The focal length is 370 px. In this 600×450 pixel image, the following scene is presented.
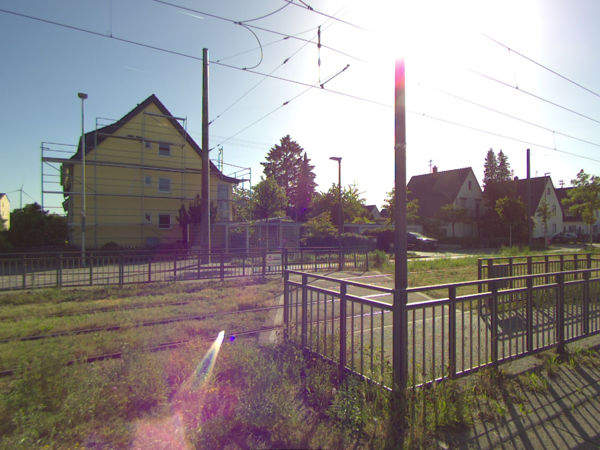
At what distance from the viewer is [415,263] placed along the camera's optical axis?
641 inches

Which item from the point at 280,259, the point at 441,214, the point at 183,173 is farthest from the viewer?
the point at 441,214

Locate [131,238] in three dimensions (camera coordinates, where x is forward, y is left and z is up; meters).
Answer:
(27.37, 12.61, -0.98)

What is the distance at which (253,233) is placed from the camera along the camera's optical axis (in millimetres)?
29822

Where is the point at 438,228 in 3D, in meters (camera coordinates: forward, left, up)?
(43.34, -16.10, -0.41)

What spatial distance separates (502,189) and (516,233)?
17.2ft

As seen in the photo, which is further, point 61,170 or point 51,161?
point 61,170

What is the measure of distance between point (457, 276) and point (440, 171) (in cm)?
4096

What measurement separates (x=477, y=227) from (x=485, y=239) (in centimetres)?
869

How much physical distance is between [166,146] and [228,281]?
23.8m

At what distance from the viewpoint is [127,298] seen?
866 cm

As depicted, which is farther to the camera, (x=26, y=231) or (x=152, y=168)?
(x=152, y=168)

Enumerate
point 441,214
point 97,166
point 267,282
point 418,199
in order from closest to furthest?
1. point 267,282
2. point 97,166
3. point 441,214
4. point 418,199

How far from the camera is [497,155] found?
4592 centimetres

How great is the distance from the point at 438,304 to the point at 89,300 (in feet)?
26.0

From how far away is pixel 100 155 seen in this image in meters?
26.3

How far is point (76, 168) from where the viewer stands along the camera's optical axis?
83.6ft

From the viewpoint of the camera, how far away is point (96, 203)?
2614 centimetres

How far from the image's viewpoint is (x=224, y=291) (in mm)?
9624

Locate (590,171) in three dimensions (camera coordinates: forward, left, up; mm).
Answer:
(28020, -21525, 3791)

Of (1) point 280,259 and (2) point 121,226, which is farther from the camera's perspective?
(2) point 121,226

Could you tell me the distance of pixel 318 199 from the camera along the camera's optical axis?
52.5 m

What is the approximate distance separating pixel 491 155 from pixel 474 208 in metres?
6.97
